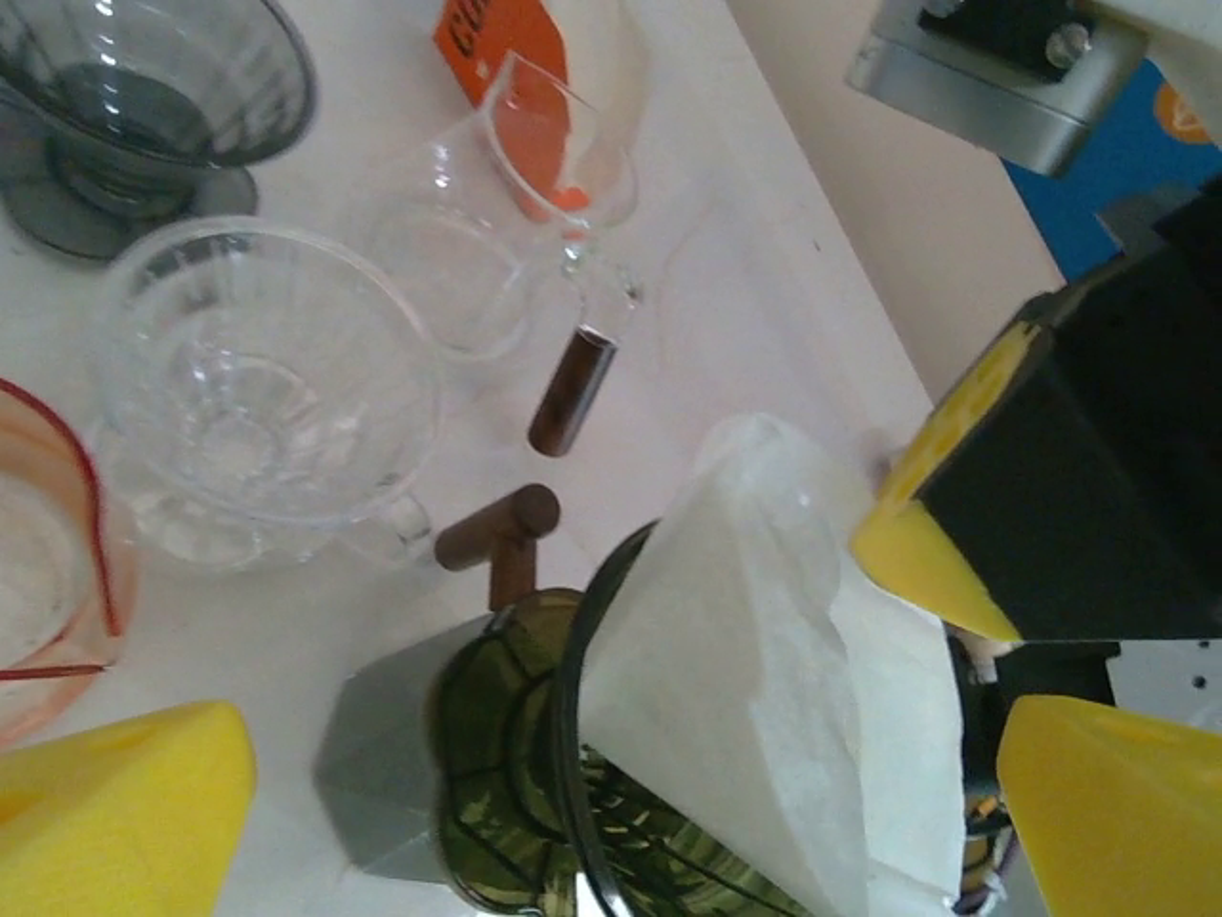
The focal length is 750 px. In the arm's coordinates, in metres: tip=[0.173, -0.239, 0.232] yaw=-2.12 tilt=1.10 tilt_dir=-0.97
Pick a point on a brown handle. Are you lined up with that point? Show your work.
Brown handle: pixel (503, 533)
Where the gripper would land if lowered vertically: (221, 820)
Gap right in the picture ≈ 0.055 m
Gap up in the picture ≈ 0.089 m
Picture right, in the arm's axes = (cos(yaw), sin(yaw)) = (cos(-2.12), sin(-2.12)) = (-0.522, -0.853)
Picture up, in the arm's axes = (-sin(yaw), cos(yaw)) = (0.853, -0.522)
Move = gap right × picture right + gap up × picture up = 0.055 × (-0.522, -0.853) + 0.089 × (0.853, -0.522) = (0.047, -0.093) m
New position = tip + move = (0.173, -0.239) + (0.047, -0.093) = (0.220, -0.332) m
Length of the move = √(0.047² + (-0.093)²) = 0.104 m
Lined up (within 0.02 m)? 0.104 ≥ 0.02, so no
